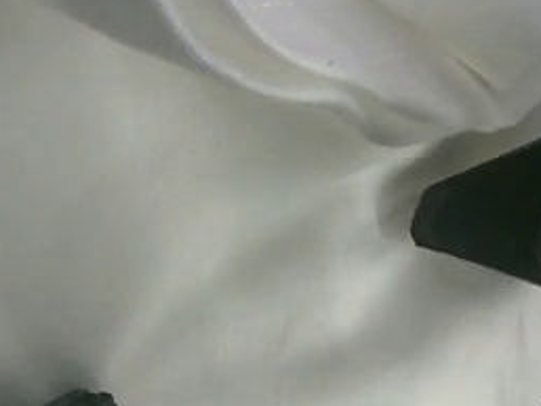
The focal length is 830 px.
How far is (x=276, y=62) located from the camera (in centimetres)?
14.1

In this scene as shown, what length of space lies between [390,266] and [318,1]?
0.214ft

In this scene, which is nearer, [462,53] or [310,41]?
[310,41]

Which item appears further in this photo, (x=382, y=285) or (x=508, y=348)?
(x=508, y=348)

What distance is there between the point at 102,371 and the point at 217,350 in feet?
0.079

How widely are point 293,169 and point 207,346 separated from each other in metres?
0.041

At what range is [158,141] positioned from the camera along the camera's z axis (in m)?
0.157

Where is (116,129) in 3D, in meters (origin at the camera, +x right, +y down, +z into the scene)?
(-0.027, -0.013, 0.152)

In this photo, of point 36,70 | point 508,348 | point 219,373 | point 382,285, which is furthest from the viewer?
point 508,348

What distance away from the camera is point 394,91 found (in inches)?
6.37

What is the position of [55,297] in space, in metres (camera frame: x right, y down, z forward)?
(-0.037, 0.017, 0.146)

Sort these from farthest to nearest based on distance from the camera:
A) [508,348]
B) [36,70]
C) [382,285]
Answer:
[508,348] → [382,285] → [36,70]

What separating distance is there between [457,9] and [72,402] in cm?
10.5

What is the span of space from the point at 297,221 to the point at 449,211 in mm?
37

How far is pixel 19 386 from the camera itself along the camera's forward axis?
143mm

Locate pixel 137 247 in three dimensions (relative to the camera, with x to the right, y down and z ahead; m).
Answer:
(-0.024, 0.008, 0.155)

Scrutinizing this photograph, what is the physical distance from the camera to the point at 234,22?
0.132m

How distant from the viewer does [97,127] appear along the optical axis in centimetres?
15.0

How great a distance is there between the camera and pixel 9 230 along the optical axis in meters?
0.141

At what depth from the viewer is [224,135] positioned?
0.545 feet

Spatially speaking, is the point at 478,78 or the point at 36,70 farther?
the point at 478,78

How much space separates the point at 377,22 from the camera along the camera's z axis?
166 millimetres

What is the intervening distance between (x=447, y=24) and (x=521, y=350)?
10.5cm
